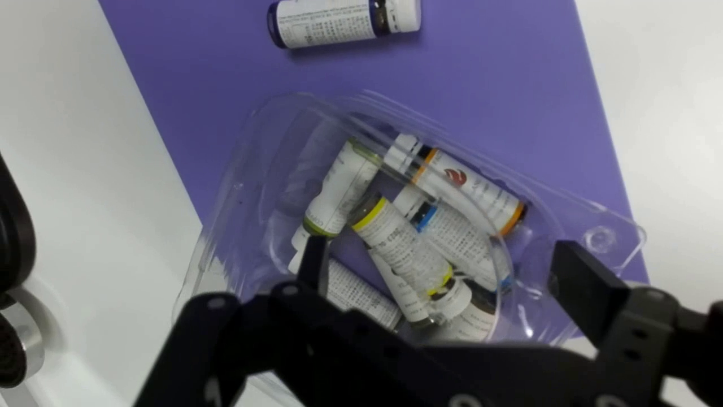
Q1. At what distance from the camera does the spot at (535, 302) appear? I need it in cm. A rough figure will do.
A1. Roughly 24 centimetres.

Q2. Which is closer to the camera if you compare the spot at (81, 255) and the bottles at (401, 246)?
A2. The bottles at (401, 246) is closer to the camera.

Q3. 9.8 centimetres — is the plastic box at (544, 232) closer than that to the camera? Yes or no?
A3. no

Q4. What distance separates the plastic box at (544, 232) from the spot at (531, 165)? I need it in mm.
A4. Best guess: 39 millimetres.

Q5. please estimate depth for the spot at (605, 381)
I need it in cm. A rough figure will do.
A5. It's roughly 8 centimetres from the lens.

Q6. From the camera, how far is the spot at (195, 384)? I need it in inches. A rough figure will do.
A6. Roughly 3 inches from the viewpoint.

